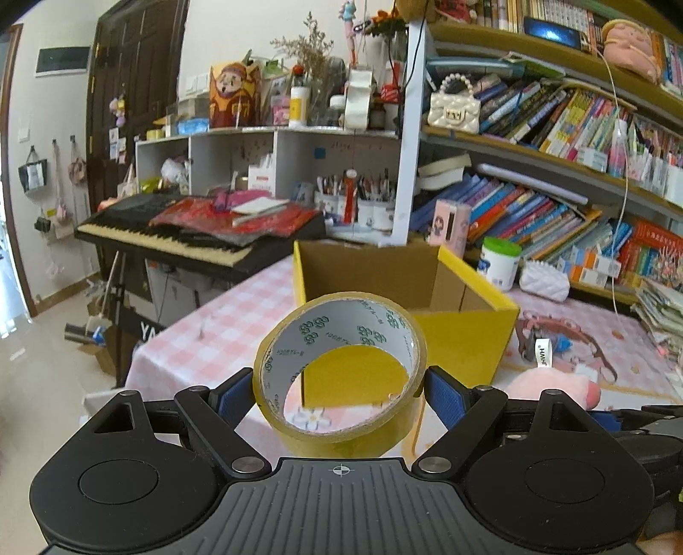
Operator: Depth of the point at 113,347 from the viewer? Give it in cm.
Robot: About 114.7 centimeters.
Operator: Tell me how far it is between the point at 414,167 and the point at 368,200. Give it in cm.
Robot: About 27.1 centimeters.
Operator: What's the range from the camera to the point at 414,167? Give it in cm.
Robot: About 69.1 centimeters.
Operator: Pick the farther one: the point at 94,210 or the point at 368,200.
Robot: The point at 94,210.
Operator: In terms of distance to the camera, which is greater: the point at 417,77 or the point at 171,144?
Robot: The point at 171,144.
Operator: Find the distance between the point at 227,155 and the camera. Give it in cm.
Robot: About 114.9 centimeters.
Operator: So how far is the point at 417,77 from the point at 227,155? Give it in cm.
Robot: About 85.0 centimeters.
